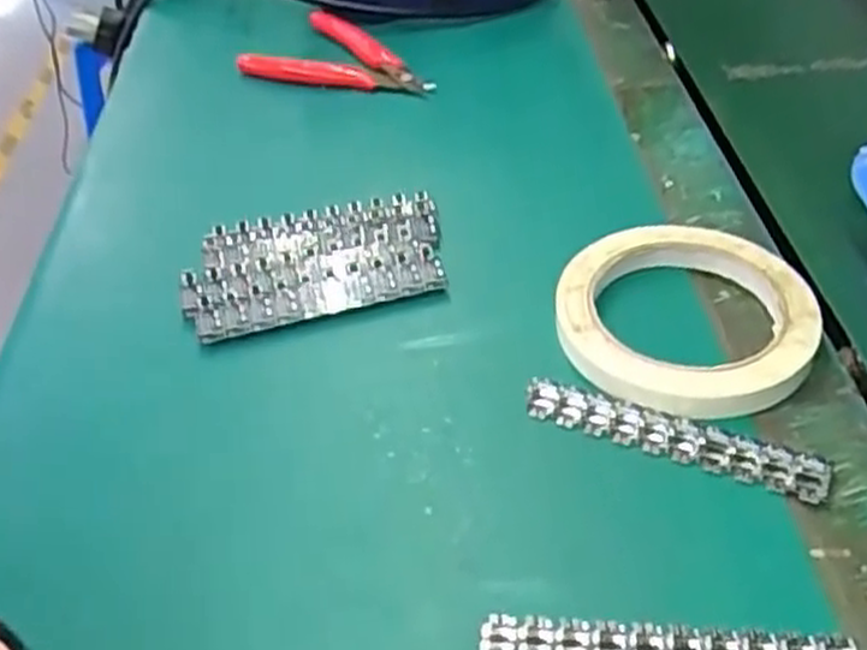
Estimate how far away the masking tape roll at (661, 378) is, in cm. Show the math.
Endpoints: (555, 321), (823, 323)
True size: about 11.1 cm
Apparent size = sqrt((823 - 555)^2 + (323 - 321)^2) = 268 px
Focal length: about 950 px
Distance from the camera = focal length * true size / apparent size = 950 * 11.1 / 268 = 39.3 cm
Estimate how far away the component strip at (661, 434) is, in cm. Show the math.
Endpoints: (526, 391), (830, 485)
True size: about 11.7 cm
Apparent size = sqrt((830 - 526)^2 + (485 - 391)^2) = 318 px
Distance from the camera = focal length * true size / apparent size = 950 * 11.7 / 318 = 35.0 cm
